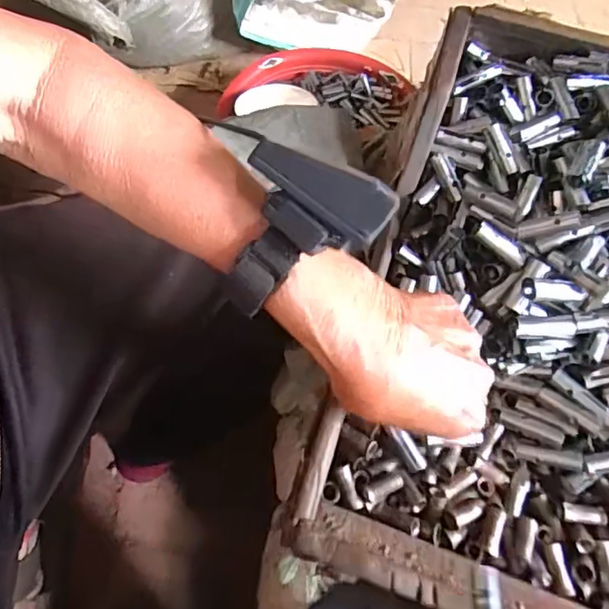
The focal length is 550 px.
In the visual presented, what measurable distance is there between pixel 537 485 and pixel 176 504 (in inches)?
20.37

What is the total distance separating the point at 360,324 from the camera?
0.283 meters

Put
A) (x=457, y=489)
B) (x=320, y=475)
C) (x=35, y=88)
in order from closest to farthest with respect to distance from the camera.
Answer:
(x=35, y=88)
(x=320, y=475)
(x=457, y=489)

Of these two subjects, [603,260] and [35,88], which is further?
[603,260]

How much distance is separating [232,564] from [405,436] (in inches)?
18.15

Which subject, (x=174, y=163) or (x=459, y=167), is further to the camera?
(x=459, y=167)

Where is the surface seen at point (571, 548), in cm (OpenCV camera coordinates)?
(15.4, 13.6, 37.5)

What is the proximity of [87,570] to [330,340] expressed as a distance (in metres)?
0.620

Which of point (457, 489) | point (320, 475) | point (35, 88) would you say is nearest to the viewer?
point (35, 88)

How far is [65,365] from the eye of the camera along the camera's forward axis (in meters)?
0.404

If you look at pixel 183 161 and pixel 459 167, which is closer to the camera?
pixel 183 161

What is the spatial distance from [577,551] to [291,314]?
9.19 inches

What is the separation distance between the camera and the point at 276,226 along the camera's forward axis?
25.8 cm

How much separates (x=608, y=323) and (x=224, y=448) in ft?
1.778

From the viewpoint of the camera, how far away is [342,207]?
0.838 feet

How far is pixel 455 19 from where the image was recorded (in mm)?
400

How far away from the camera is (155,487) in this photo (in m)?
0.780

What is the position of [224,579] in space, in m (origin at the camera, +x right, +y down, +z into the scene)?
(-0.104, 0.324, 0.747)

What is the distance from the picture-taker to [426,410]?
303mm

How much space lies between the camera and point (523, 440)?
39.0 centimetres

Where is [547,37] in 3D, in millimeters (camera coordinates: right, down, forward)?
(188, -210, 411)

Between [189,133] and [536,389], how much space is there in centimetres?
28.1

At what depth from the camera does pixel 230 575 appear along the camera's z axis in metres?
0.749
